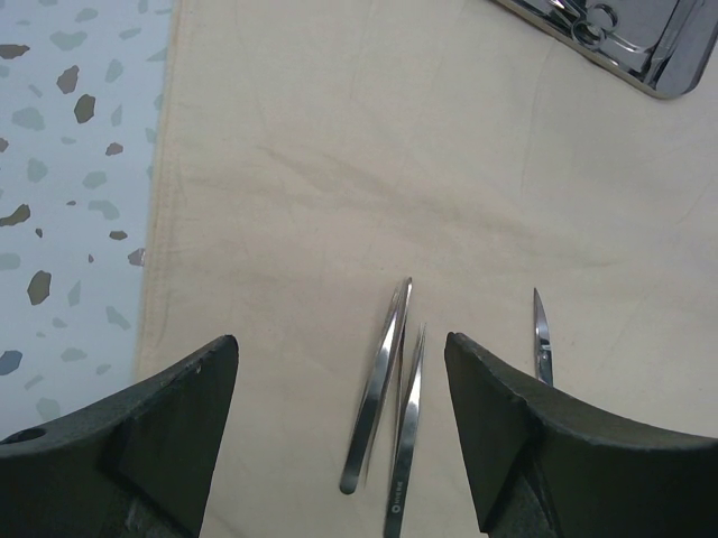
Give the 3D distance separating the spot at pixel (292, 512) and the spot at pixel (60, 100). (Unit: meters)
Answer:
Approx. 0.298 m
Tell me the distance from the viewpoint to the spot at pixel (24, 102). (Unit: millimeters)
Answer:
Approx. 278 mm
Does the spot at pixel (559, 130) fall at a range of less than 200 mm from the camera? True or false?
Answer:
False
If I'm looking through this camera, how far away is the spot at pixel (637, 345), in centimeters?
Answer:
Approx. 30.6 cm
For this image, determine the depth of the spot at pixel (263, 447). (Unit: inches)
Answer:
Approx. 10.2 in
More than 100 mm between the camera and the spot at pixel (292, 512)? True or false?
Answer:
True
